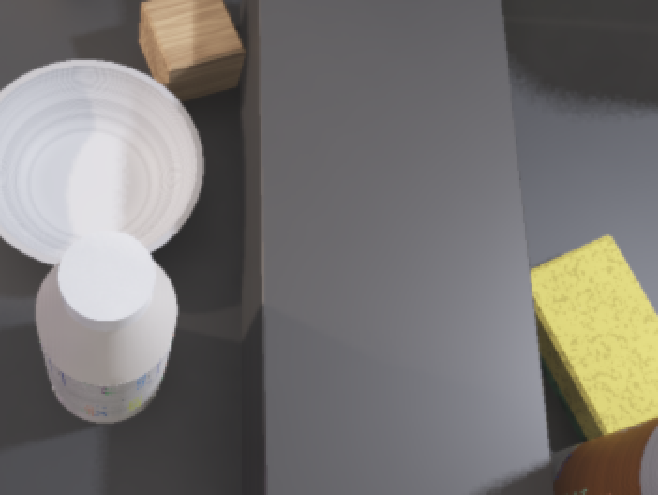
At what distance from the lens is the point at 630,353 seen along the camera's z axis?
1.525 ft

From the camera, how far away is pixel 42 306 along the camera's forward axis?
344 millimetres

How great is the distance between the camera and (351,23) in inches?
17.48

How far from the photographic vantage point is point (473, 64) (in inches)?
17.71

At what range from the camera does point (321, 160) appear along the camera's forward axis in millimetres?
419

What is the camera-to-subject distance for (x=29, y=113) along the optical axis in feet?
1.488

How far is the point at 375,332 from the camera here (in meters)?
0.398
